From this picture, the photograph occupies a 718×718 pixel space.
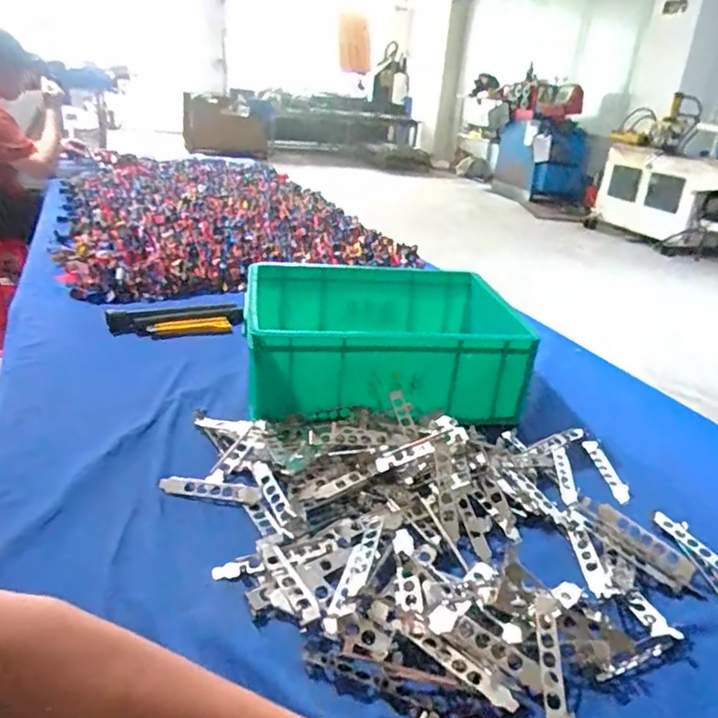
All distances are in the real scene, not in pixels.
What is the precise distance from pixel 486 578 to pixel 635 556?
7.17 inches

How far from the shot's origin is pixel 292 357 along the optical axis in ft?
2.60

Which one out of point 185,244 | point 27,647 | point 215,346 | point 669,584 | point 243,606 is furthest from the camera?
point 185,244

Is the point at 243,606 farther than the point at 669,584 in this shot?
No

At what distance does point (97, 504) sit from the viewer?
0.66m

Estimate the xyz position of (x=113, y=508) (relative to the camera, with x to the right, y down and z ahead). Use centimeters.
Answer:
(-26.6, 16.2, 65.6)

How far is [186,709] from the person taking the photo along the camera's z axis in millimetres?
315

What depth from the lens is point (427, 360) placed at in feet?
2.70

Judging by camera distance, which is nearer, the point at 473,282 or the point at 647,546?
the point at 647,546

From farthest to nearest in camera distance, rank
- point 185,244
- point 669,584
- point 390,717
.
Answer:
1. point 185,244
2. point 669,584
3. point 390,717

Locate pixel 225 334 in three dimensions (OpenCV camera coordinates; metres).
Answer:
(-0.248, -0.045, 1.114)

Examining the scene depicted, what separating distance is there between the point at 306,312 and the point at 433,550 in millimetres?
585

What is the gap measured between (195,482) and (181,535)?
73mm

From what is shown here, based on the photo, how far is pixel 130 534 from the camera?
632mm

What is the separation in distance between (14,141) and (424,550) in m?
2.49

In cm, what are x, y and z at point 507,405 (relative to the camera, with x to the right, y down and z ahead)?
(22.3, 7.0, 87.9)

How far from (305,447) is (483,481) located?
8.62 inches

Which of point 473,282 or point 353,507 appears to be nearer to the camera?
point 353,507

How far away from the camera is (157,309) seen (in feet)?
3.80

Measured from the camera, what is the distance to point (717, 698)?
1.633 ft

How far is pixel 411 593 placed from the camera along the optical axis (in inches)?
22.04

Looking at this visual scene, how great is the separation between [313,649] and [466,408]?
456mm

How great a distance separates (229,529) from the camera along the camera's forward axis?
0.64 m
